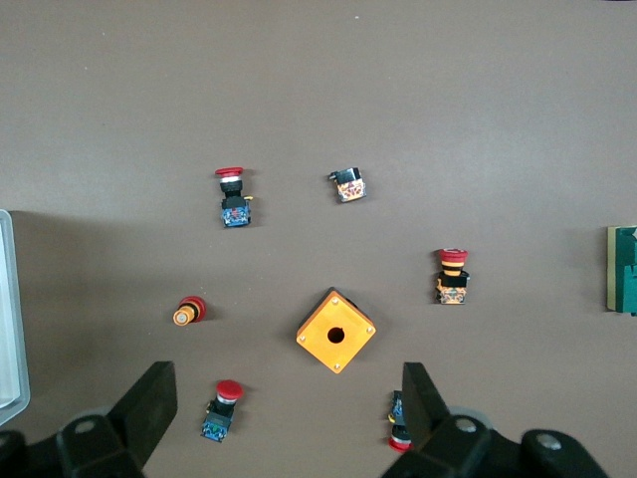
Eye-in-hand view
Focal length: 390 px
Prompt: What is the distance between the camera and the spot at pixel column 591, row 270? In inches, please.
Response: Around 21.6in.

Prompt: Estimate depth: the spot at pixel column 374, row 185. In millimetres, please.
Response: Around 533mm.

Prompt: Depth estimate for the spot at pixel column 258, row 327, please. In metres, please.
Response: Around 0.550m.

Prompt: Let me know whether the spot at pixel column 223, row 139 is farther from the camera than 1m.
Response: No.

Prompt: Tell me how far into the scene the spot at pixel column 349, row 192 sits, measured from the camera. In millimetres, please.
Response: Around 505mm.

